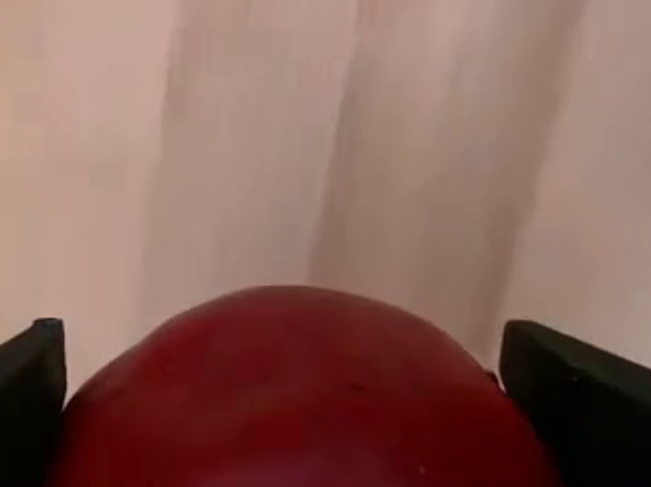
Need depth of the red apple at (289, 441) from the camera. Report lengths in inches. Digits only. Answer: 2.8
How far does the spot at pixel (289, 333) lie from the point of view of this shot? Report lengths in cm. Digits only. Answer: 8.3
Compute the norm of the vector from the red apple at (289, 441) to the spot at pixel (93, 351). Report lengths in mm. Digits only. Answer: 126
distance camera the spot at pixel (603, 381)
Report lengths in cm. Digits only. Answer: 8.7
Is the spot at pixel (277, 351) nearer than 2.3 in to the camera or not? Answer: No
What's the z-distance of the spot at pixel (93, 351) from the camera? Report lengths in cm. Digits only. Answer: 18.1
